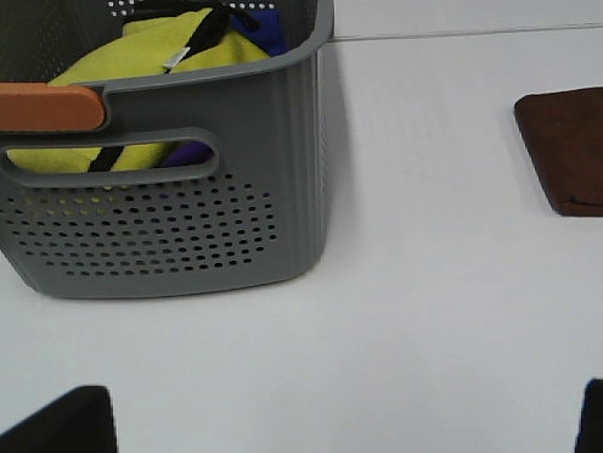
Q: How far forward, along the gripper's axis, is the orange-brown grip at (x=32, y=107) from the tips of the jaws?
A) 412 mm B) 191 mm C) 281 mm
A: B)
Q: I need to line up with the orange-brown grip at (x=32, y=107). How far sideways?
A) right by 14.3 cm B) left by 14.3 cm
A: B)
